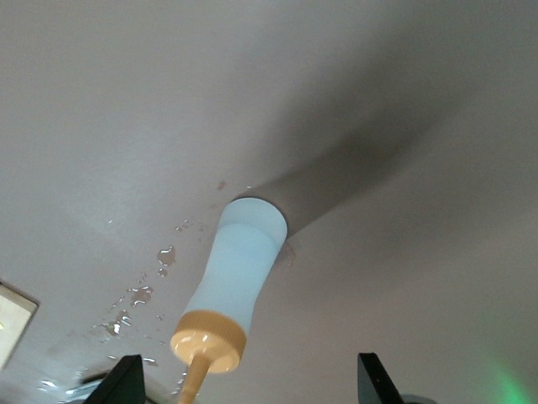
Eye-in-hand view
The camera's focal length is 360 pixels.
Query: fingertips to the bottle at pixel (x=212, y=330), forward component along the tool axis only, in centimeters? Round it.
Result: About 8 cm
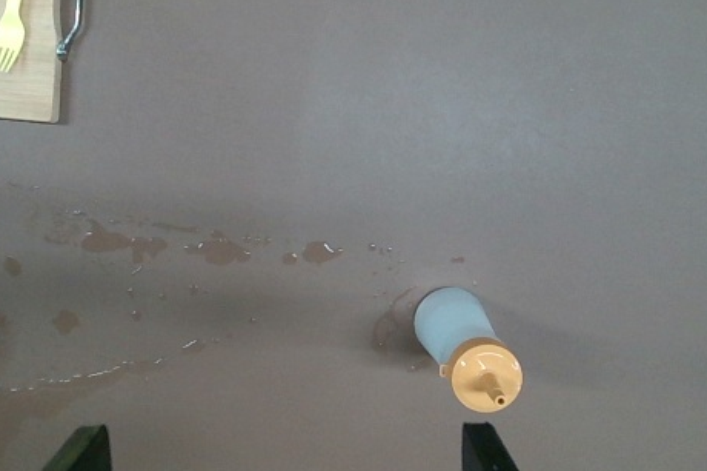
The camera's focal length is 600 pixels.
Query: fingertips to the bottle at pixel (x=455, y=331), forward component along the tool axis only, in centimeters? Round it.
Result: About 31 cm
